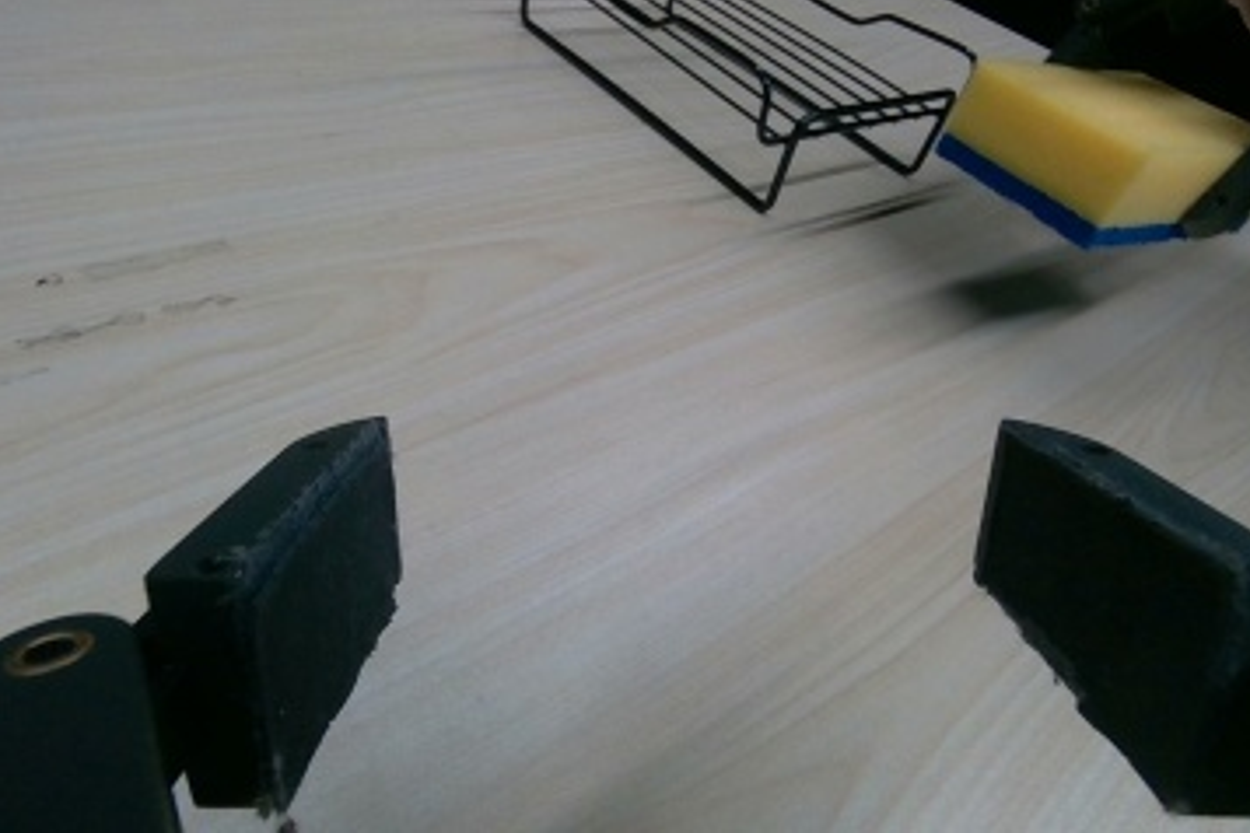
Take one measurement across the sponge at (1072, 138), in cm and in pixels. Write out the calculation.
True size ≈ 7.9 cm
Edge pixels: (966, 85), (1191, 198)
Apparent size = √((1191 - 966)² + (198 - 85)²) = 252 px
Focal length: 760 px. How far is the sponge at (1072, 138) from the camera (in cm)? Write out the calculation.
Depth = focal length · true size / apparent size = 760 · 7.9 / 252 = 23.8 cm
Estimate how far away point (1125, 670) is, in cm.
7.7
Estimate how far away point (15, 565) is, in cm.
15.9
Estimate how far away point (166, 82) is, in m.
0.296
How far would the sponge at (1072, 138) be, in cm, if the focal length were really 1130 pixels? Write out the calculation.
Depth = focal length · true size / apparent size = 1130 · 7.9 / 252 = 35.4 cm
